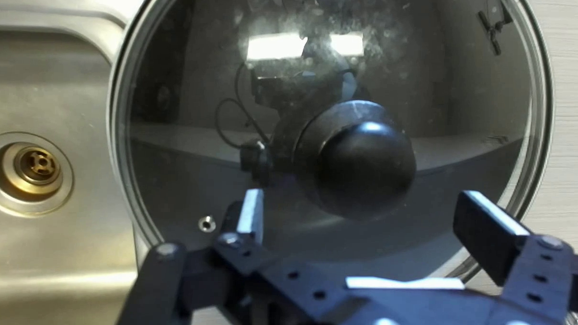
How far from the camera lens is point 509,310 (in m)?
0.077

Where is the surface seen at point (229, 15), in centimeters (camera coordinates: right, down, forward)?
(-3.0, -7.4, 17.8)

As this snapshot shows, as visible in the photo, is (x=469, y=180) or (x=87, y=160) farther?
(x=87, y=160)

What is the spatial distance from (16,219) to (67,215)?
65mm

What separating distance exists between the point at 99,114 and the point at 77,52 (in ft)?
0.295

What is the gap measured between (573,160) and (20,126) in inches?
25.81

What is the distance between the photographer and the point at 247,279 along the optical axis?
97mm

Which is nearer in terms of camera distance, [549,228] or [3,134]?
[549,228]

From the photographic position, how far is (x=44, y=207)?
521mm

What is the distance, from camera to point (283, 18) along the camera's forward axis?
0.179 metres

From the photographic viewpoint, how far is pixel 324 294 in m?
0.084

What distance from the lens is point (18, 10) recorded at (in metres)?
0.266

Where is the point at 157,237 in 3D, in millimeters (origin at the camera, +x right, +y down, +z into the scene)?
(-76, 43, 204)

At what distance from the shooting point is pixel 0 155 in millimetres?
473

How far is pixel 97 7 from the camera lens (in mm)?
269

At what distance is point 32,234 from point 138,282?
0.560 m

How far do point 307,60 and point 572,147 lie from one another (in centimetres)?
33.8

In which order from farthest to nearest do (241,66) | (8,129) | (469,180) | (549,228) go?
(8,129), (549,228), (469,180), (241,66)

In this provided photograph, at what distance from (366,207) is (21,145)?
19.91 inches

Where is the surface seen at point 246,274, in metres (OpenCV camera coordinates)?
(-0.012, 0.031, 0.097)

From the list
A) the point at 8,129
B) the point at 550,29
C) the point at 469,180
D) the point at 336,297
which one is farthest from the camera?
the point at 8,129

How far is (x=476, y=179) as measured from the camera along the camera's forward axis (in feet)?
0.720

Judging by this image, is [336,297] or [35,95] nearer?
[336,297]
